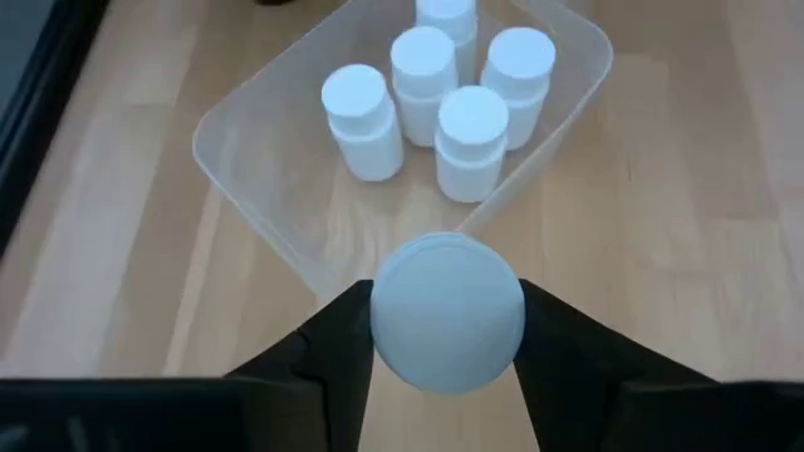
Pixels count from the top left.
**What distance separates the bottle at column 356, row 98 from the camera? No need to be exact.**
219 mm

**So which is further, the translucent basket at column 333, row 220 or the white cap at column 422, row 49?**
the translucent basket

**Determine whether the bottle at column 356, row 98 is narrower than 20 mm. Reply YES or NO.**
NO

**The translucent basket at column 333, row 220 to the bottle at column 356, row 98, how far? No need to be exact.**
87 mm

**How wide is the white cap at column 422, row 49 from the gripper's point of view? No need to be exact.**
35 mm

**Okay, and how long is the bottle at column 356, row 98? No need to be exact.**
74 mm

